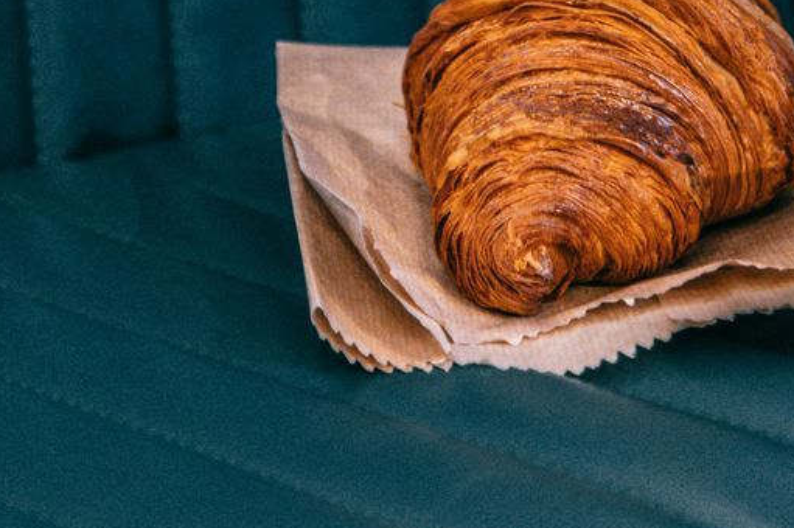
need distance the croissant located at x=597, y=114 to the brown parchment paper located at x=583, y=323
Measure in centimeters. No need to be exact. Roughly 6 centimeters in a straight line.
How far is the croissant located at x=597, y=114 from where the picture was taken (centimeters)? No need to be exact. The camera is 83 centimeters from the croissant located at x=597, y=114.
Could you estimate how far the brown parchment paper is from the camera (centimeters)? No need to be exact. 82 centimeters, roughly.
